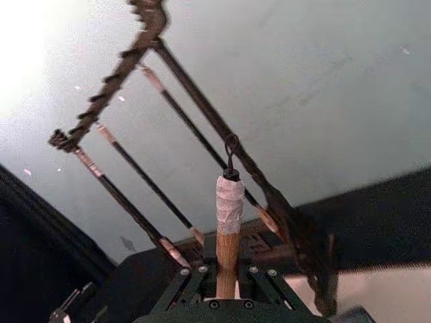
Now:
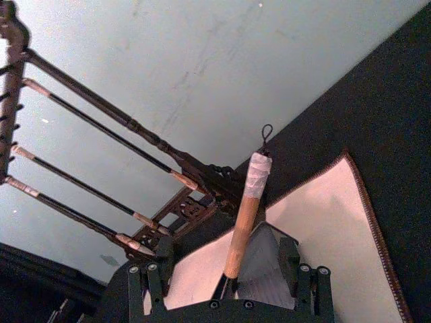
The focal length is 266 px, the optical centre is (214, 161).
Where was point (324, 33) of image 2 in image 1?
out of view
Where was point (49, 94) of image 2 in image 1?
[163, 90]
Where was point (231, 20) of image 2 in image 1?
[364, 59]
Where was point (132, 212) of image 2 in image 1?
[189, 226]
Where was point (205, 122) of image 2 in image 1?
[284, 151]
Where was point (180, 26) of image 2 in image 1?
[302, 49]
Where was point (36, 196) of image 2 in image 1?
[98, 176]
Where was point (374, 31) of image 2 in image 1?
out of view
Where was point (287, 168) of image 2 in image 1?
[374, 236]
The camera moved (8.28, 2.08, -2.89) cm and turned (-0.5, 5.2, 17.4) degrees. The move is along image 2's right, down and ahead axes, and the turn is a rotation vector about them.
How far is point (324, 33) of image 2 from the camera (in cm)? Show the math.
Match in image 1: out of view, so can't triangulate
Depth ≈ 35.2 cm
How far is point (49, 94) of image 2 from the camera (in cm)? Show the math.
Match in image 1: (163, 90)
Lens distortion: small
Without the rotation = (163, 90) rotated by (0.5, -5.2, -17.4) degrees = (118, 108)
Parallax in x = 118 - 49 = 69 px
Pixels from centre = 118 - 214 = -96 px
Depth = (focal length × move right - pixels from centre × move ahead) / parallax = (266 × 8.28 - (-96) × (-2.89)) / 69 = (2202.48 - 277.44) / 69 = 1925.04 / 69 = 27.9 cm
